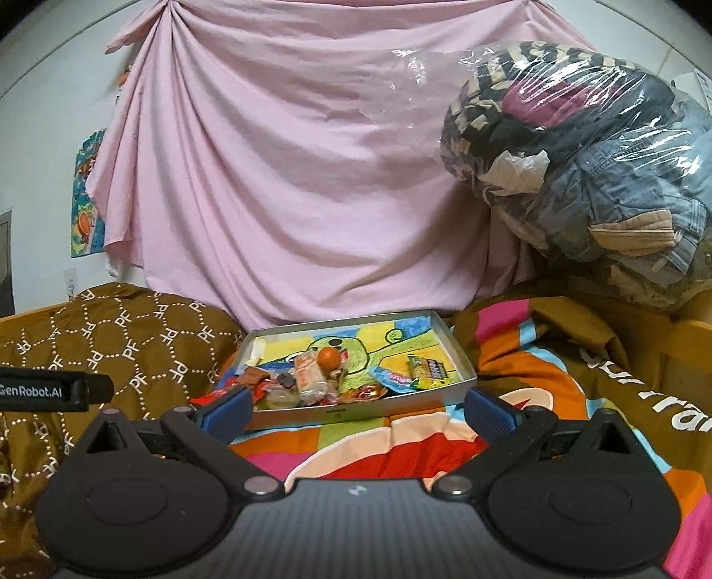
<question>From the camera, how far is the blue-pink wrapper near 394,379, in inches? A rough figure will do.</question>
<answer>17</answer>
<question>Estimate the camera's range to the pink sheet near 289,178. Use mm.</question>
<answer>630</answer>
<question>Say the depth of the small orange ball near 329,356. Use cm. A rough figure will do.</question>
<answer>48</answer>
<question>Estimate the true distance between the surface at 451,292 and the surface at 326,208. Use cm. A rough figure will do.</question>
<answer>30</answer>
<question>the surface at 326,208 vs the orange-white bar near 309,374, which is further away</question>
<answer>surface at 326,208</answer>
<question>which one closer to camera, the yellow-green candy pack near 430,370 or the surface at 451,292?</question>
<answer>yellow-green candy pack near 430,370</answer>
